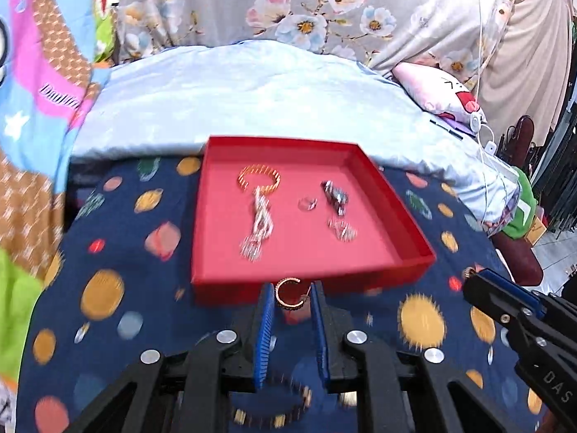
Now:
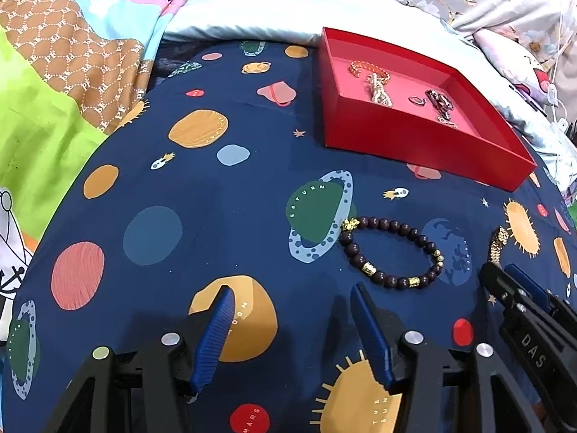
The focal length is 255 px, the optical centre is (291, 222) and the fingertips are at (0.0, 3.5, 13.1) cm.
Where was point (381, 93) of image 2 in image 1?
[262, 216]
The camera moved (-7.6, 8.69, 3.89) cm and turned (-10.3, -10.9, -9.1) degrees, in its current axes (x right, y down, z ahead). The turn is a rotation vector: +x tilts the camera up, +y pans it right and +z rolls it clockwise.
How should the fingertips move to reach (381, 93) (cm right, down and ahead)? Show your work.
Match in image 1: (262, 216)
Lens distortion: too large to triangulate
Depth ≈ 25.4 cm
Right of the camera ≈ 10.4 cm
Down from the camera ≈ -14.9 cm
Offset = (right, down, depth) − fingertips = (10.4, -14.9, 25.4) − (0.0, 3.5, 13.1) = (10.4, -18.4, 12.3) cm
Between the fingers? no
